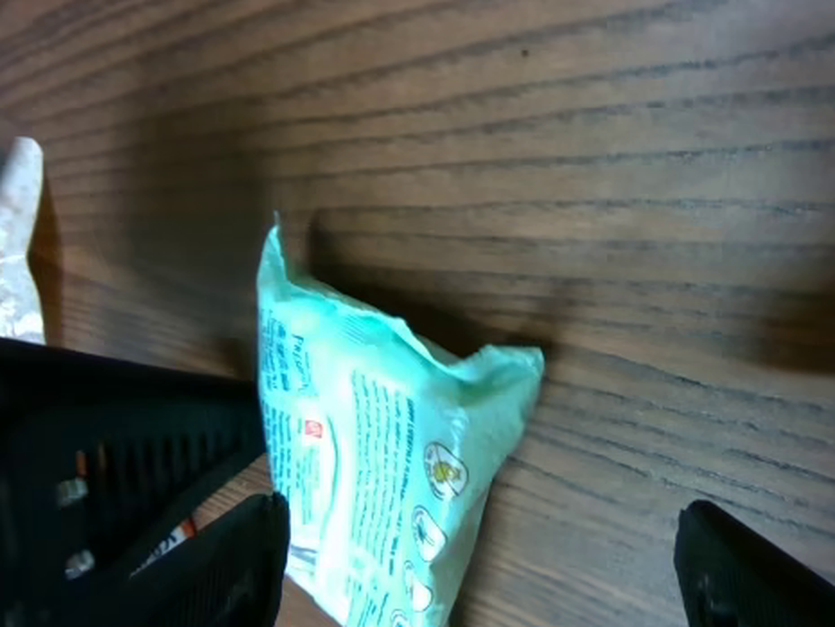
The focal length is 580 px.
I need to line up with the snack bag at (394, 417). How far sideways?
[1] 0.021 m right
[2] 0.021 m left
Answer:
2
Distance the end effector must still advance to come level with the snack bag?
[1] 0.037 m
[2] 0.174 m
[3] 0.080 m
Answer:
1
